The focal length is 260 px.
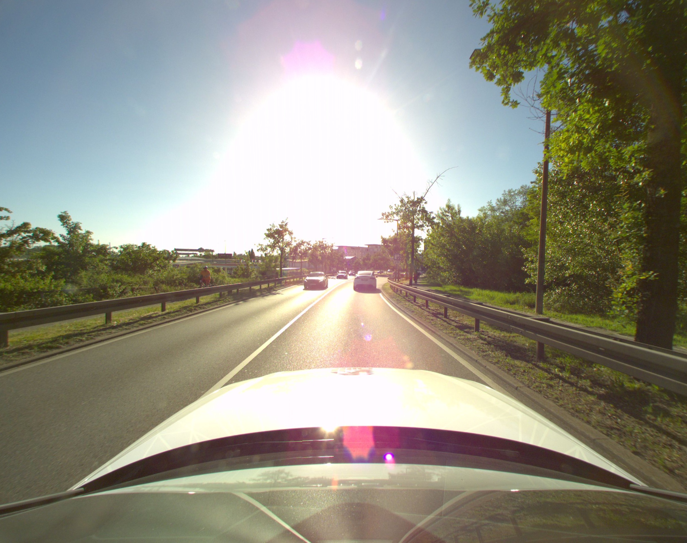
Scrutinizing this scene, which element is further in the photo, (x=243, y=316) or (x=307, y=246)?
(x=307, y=246)

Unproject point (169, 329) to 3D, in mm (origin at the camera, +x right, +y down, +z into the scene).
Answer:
(-4669, 1527, 6704)

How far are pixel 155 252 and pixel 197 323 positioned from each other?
50.6 ft

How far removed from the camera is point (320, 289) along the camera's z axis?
21343mm

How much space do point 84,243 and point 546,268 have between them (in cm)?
2055

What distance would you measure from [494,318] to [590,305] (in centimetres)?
764

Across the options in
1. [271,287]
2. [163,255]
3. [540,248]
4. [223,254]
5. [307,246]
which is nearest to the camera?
[540,248]

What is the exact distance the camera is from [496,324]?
15.4 ft

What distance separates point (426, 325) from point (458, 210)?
66.8ft

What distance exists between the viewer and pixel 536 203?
34.3 ft

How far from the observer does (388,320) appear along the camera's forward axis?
8.01 meters

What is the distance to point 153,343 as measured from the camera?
217 inches

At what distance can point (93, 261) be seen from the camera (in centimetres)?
1216

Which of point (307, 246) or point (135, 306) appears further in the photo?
point (307, 246)

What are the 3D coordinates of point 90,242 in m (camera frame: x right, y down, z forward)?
(-13.08, -1.37, 13.04)

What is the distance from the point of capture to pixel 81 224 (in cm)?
1353

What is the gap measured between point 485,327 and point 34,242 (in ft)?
54.3

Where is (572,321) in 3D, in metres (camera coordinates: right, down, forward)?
(6.59, 1.49, 7.56)

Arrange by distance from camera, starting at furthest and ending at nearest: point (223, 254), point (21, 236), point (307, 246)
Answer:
point (223, 254) → point (307, 246) → point (21, 236)

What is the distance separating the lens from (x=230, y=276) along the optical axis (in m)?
26.2

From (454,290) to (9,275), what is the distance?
21.7 metres

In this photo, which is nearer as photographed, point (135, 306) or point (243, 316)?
point (135, 306)

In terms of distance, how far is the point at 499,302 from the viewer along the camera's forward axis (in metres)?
12.4
